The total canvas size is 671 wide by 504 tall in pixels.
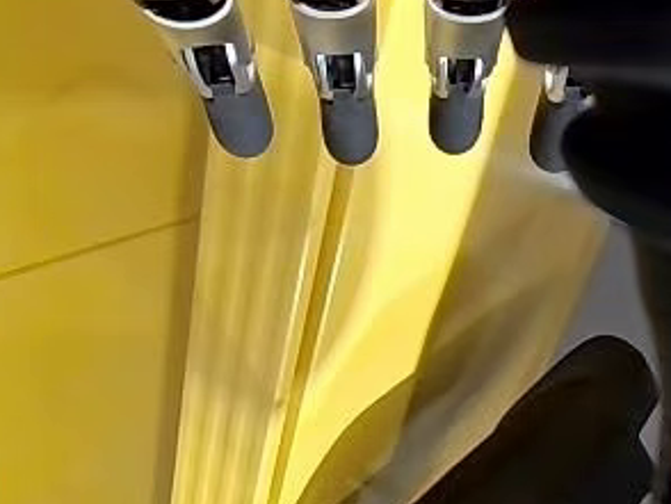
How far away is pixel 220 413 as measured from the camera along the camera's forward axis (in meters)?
0.254

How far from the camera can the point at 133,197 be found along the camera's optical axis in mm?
670

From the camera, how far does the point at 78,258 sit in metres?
0.651

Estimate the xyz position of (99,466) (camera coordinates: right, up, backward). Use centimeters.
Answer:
(-26.1, -24.1, -80.5)

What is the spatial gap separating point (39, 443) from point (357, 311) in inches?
22.78

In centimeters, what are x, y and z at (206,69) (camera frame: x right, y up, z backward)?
(-2.5, 3.5, -14.5)

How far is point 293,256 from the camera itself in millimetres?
209

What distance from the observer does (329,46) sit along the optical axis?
14.9 centimetres

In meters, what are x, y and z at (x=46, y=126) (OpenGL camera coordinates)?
(-0.216, 0.093, -0.569)

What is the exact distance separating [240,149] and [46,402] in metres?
0.610

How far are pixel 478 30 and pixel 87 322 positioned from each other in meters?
0.620

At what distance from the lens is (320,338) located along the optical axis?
22.9 centimetres

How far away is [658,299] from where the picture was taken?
0.064 meters

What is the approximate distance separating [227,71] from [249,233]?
0.076 metres

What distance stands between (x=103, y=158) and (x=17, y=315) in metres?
0.151

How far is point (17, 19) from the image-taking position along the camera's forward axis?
51.4 centimetres

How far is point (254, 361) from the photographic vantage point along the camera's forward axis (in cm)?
23.4

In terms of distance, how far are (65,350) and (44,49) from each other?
282 millimetres
